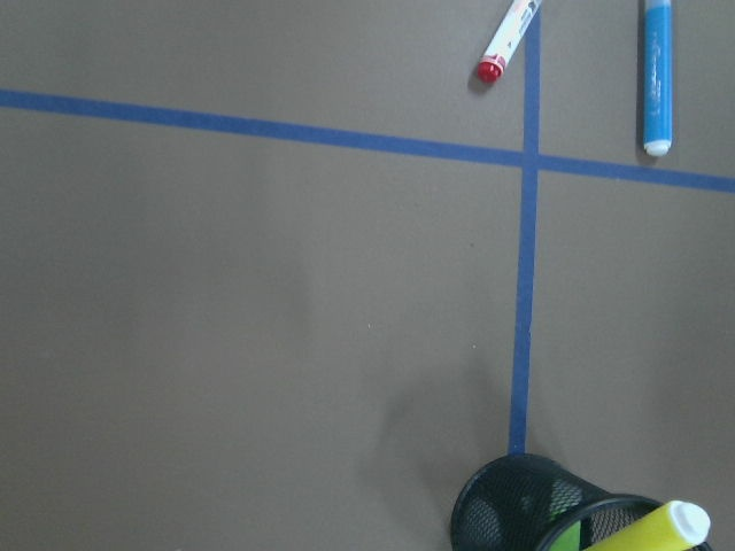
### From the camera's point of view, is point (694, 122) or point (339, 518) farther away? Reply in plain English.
Point (694, 122) is farther.

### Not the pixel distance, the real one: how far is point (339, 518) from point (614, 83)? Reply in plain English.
roughly 30.3 cm

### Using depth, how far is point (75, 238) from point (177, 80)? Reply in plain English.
10.2 cm

